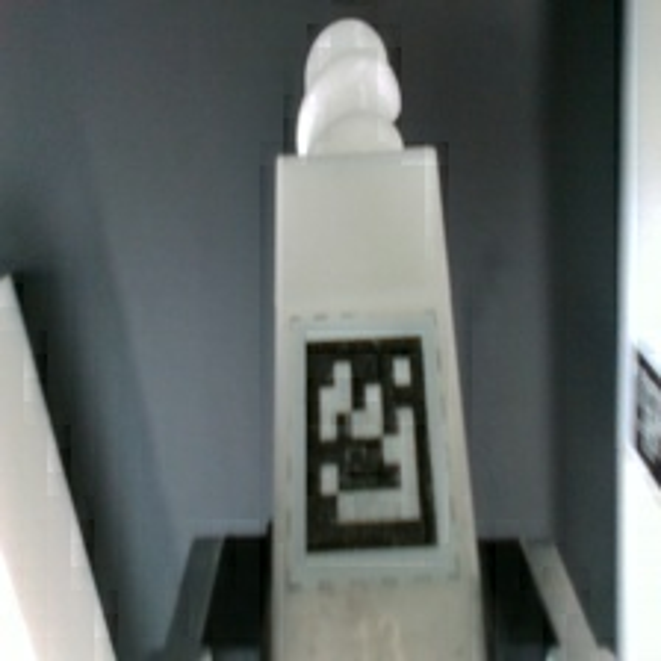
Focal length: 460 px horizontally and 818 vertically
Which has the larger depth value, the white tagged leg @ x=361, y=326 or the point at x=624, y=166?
The point at x=624, y=166, I'd say.
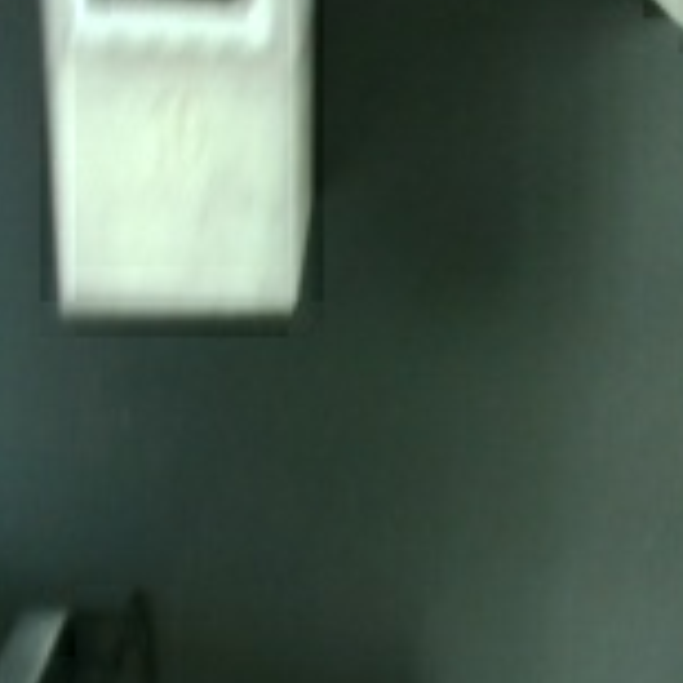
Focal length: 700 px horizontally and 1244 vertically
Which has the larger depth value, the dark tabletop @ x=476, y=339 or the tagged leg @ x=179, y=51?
The dark tabletop, I'd say.
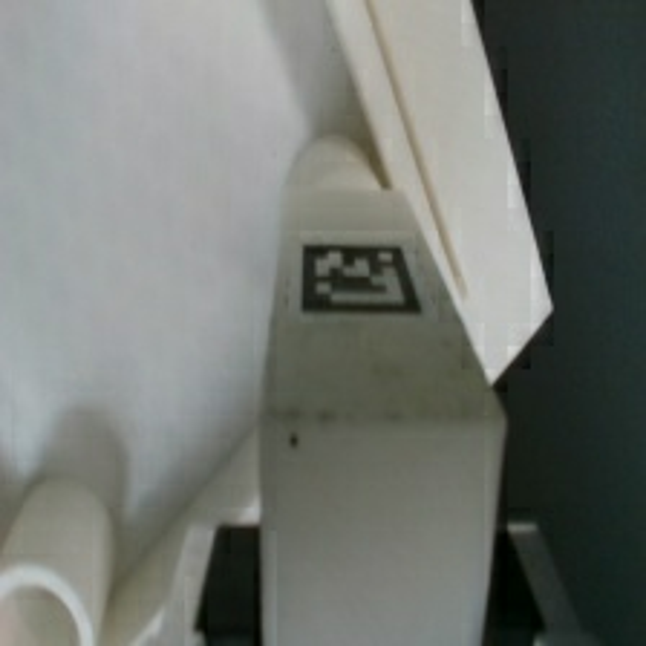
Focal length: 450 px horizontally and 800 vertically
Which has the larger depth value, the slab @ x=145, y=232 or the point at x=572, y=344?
The point at x=572, y=344, I'd say.
